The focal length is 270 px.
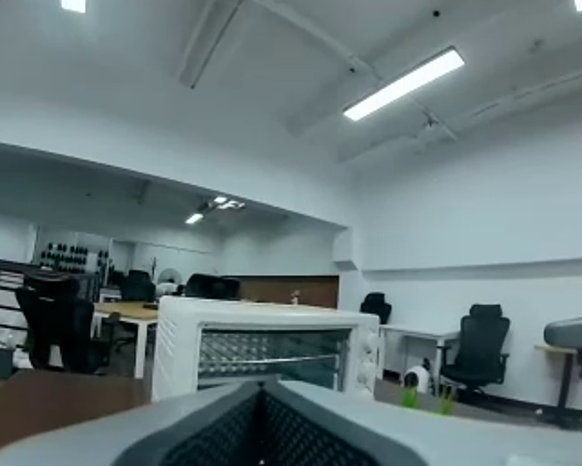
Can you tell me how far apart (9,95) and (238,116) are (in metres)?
2.547

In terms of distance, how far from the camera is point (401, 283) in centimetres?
357.4

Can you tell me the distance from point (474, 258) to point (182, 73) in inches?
150.55

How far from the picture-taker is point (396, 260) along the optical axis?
3.597 meters

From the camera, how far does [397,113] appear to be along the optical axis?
3.187 metres

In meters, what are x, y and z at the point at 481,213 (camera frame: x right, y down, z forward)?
(2.122, -0.224, 2.807)

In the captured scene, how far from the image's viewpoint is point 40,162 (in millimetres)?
3516

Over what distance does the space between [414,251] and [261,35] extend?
300.0 centimetres

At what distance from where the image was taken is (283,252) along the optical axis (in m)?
5.497

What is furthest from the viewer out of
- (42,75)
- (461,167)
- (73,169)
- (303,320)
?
(73,169)

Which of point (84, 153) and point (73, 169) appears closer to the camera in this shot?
point (84, 153)

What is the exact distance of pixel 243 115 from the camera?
3.245 meters

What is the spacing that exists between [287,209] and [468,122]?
7.912 feet

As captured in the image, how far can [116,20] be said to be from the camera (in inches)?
76.81

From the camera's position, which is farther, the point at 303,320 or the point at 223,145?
the point at 223,145

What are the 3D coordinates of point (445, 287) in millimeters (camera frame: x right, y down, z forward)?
(1865, 640, 3122)

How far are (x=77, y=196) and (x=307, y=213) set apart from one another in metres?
3.901

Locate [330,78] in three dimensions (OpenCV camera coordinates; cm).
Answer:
(47.6, -170.7, 284.0)

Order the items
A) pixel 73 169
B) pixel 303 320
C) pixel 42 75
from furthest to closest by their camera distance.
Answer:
pixel 73 169 → pixel 42 75 → pixel 303 320

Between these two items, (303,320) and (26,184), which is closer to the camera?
(303,320)

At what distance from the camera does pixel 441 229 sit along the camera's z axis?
3159 millimetres

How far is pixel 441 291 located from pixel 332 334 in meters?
3.174

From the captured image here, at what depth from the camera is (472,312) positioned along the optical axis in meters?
2.743
